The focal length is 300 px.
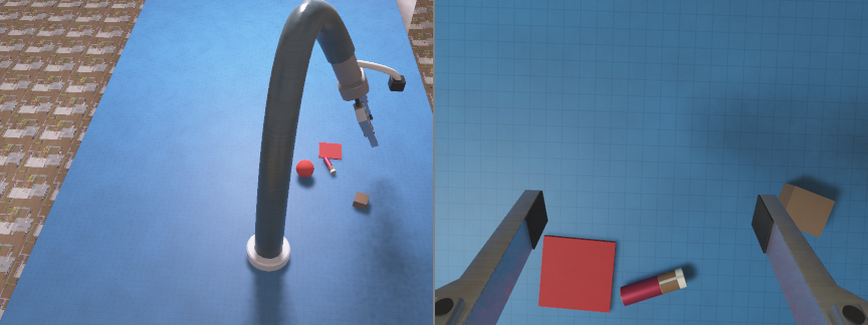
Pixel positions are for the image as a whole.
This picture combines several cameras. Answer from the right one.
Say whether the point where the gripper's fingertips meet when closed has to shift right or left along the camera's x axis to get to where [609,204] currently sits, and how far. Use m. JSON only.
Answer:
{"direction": "left", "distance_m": 0.033}

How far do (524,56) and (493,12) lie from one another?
1.58 inches

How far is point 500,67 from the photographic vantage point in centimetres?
23.4

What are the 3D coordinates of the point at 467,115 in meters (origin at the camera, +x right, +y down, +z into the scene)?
(-0.143, -0.036, 0.236)

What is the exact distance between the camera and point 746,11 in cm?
23.2

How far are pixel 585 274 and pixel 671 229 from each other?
76 mm

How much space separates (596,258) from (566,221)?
0.122ft

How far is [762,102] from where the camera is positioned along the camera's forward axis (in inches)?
9.25

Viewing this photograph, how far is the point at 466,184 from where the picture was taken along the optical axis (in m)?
0.24

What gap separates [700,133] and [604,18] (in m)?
0.11

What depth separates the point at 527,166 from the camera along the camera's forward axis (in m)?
0.24

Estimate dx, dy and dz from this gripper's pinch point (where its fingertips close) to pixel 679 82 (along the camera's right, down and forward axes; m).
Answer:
(0.022, -0.079, 0.112)

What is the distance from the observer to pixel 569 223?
24.0 centimetres

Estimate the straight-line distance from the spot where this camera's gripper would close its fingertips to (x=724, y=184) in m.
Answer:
0.13

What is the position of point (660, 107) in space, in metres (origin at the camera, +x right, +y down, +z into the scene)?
(0.007, -0.042, 0.235)

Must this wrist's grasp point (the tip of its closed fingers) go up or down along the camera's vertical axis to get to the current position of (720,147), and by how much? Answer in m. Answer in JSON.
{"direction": "up", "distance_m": 0.029}

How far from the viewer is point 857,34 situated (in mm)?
232

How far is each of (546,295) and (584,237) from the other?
0.176ft

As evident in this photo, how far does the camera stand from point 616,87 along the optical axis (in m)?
0.23

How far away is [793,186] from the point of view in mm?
221

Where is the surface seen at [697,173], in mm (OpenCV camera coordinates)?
(36, 9, 238)

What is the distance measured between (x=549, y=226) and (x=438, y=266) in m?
0.09
